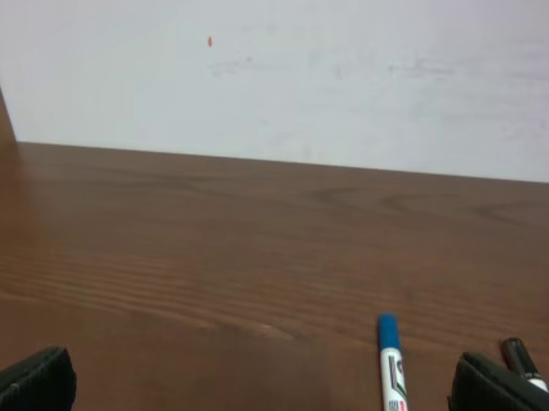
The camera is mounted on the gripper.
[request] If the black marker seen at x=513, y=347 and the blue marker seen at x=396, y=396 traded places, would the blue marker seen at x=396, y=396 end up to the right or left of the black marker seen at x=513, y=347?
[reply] right
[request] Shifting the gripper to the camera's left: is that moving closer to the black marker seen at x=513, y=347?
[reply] no
